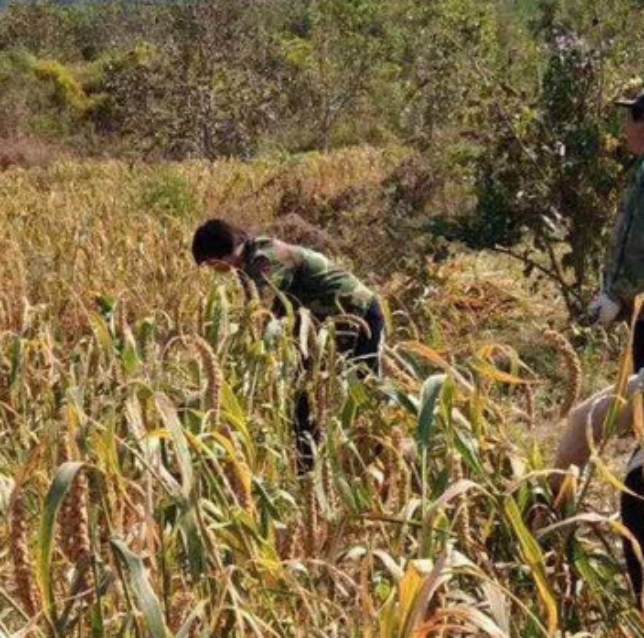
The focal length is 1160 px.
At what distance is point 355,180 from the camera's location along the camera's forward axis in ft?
41.0

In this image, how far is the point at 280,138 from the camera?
72.6 ft

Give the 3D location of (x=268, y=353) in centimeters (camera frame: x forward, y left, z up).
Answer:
(295, 14, -9)

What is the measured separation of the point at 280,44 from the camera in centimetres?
2351

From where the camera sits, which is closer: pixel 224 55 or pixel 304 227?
pixel 304 227

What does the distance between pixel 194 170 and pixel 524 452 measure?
11.9m

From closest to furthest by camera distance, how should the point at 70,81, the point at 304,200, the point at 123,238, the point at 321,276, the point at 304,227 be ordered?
the point at 321,276 → the point at 123,238 → the point at 304,227 → the point at 304,200 → the point at 70,81

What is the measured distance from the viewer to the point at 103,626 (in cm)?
173

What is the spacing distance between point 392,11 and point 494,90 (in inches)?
675

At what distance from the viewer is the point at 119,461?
2181 millimetres

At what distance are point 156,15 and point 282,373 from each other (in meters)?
28.5

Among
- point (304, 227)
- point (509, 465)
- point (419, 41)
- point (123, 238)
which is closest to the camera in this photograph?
point (509, 465)

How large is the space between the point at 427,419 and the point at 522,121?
544 centimetres

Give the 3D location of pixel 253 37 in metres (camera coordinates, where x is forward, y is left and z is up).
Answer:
(24.28, 1.42, 5.63)

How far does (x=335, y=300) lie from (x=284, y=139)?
60.0 ft

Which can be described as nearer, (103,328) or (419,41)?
(103,328)

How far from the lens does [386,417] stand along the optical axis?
2398 millimetres

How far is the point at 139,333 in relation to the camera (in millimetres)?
3655

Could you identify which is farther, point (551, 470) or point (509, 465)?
point (509, 465)

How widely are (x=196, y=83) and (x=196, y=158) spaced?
128cm

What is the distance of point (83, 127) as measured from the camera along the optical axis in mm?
25809

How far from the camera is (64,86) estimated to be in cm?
2693

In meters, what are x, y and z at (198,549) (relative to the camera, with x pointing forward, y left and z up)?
(1.49, 0.16, -0.30)
